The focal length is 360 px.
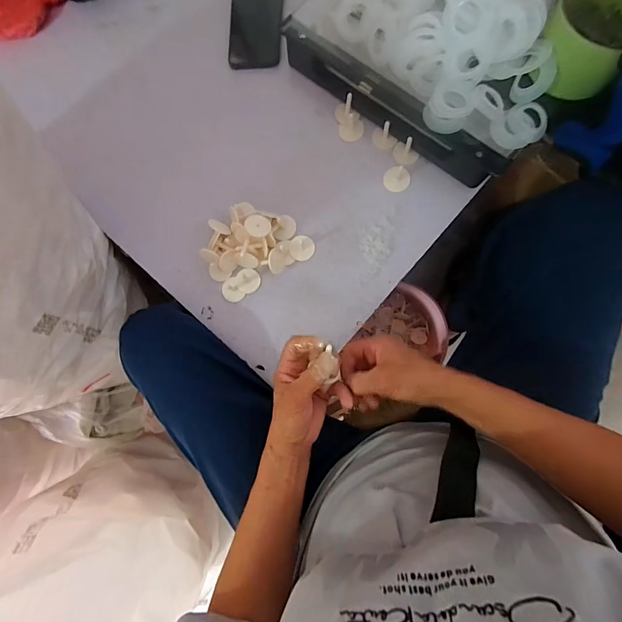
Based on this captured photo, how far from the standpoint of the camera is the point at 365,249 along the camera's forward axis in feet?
1.607

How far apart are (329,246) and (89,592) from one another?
0.512 m

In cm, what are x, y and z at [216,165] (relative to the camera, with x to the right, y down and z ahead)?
(-14.3, -22.1, 52.8)

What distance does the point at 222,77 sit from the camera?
525 mm

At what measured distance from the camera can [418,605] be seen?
217 millimetres

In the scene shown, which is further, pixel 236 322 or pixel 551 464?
pixel 236 322

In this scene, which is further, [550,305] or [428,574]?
[550,305]

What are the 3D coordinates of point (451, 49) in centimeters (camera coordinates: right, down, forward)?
(15.7, -29.4, 40.2)

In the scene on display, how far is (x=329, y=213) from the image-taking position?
504 mm

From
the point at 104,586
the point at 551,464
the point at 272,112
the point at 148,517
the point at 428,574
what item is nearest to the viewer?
the point at 428,574

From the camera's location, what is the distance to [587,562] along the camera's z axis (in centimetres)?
21.4

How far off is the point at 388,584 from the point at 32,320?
425 millimetres

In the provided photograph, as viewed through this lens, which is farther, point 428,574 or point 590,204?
point 590,204

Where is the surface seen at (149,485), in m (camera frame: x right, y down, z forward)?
(-0.290, 0.309, 0.641)

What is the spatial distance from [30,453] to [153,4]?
87.2cm

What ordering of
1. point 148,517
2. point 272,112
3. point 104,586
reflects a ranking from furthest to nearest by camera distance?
point 148,517
point 272,112
point 104,586

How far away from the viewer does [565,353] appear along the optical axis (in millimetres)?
448

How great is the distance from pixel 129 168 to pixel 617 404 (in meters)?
0.747

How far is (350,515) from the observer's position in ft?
1.186

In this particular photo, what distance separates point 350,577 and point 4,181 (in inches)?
17.20

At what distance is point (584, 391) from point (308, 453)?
328 millimetres

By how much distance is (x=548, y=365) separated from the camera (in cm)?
45.9

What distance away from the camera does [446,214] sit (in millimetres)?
481
